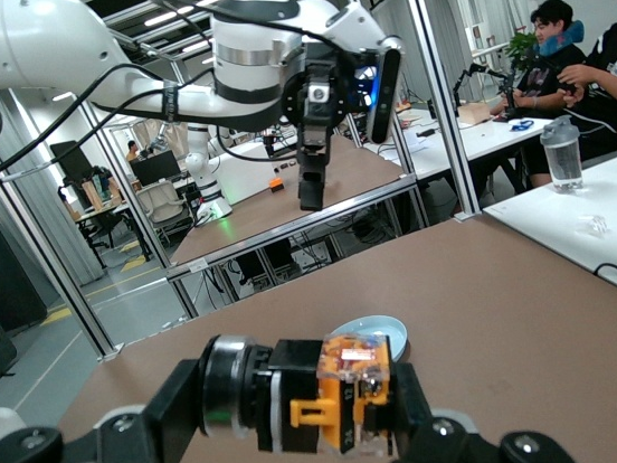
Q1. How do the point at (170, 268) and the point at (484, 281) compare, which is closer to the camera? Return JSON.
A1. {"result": "point at (484, 281)"}

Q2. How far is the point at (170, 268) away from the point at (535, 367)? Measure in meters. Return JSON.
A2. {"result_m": 1.578}

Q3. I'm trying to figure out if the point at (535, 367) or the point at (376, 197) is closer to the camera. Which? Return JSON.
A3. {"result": "point at (535, 367)"}

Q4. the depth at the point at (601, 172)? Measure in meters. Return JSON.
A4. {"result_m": 1.186}

